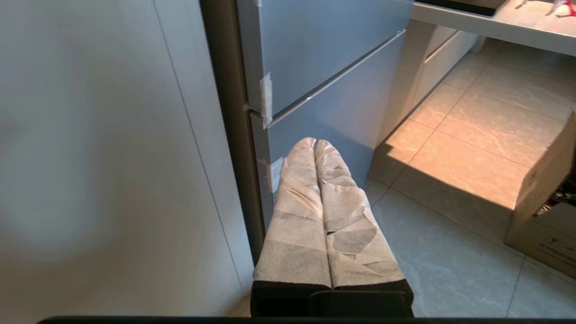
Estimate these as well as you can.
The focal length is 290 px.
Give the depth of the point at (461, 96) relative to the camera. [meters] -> ~2.035 m
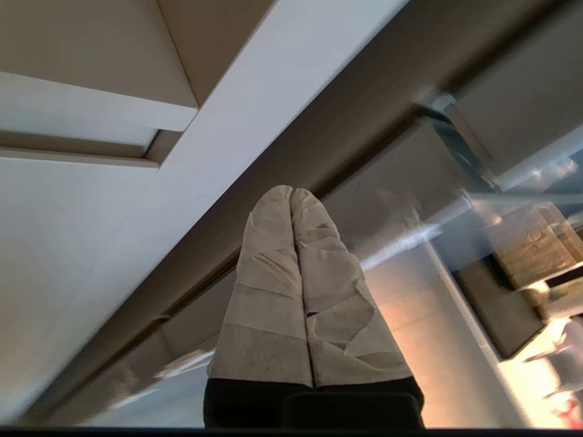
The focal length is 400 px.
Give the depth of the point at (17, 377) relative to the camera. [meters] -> ~0.467 m
